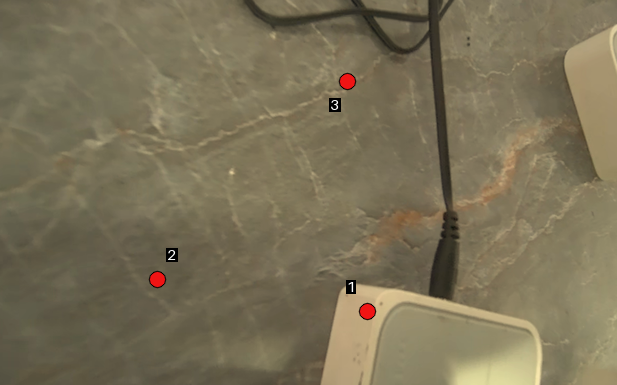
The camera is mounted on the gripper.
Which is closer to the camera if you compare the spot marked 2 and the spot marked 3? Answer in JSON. {"value": "spot marked 2"}
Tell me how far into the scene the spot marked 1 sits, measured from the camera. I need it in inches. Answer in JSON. {"value_in": 3.3}
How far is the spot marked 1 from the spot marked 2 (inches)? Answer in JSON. {"value_in": 2.0}
